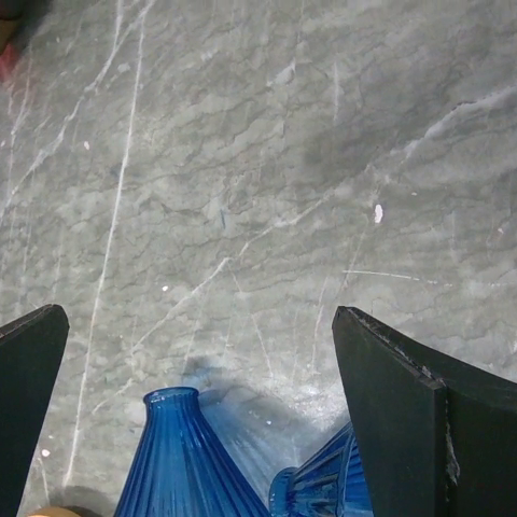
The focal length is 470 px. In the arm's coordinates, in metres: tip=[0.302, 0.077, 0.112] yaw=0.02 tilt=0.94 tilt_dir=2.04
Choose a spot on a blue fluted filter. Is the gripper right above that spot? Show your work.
Blue fluted filter: pixel (184, 479)
Going straight down, the gripper lands at: (309, 283)
Gap right in the picture ≈ -0.045 m
Gap up in the picture ≈ -0.093 m
Picture right, in the arm's axes = (cos(yaw), sin(yaw)) = (cos(0.02), sin(0.02)) = (1.000, 0.020)
Picture up, in the arm's axes = (-sin(yaw), cos(yaw)) = (-0.020, 1.000)
Move = gap right · picture right + gap up · picture up = -0.045 · (1.000, 0.020) + (-0.093) · (-0.020, 1.000) = (-0.043, -0.094) m
Goal = tip + move = (0.302, 0.077) + (-0.043, -0.094) = (0.259, -0.017) m
Length of the move = √((-0.043)² + (-0.094)²) = 0.103 m
Lined up (within 0.02 m)? 0.103 ≥ 0.02, so no
